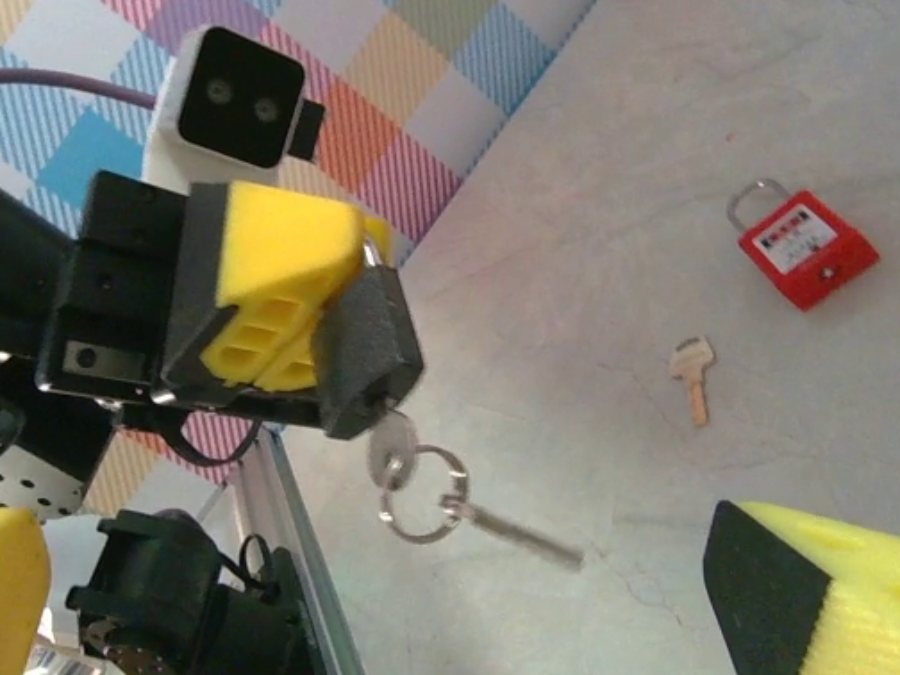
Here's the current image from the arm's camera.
With +z pointing forward from the camera, does the black padlock at x=366, y=350 have the greater z coordinate compared with the key at x=691, y=356?
no
If this photo were rotated a quarter turn clockwise, would the red padlock at x=804, y=247 end up below or above the black padlock at x=366, y=350?
below
Which border of the frame, right or left, lies nearest the key at x=691, y=356?
right
If a sideways scanning beam hits the black padlock at x=366, y=350 after the key at x=691, y=356, is it travelling toward the left or right?
left
If the black padlock at x=366, y=350 and the key at x=691, y=356 were towed in a line straight toward the camera, would the key at x=691, y=356 be in front?
no
